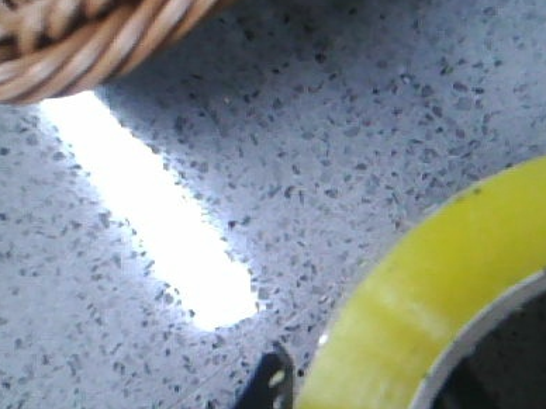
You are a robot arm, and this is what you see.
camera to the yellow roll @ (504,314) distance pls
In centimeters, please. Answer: 8.3 centimeters
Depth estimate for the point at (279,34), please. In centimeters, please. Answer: 17.3 centimeters
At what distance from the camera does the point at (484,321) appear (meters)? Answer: 0.083 meters
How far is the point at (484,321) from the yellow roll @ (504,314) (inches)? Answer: 0.1 inches
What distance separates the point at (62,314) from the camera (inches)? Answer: 7.0 inches
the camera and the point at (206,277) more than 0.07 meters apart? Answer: yep
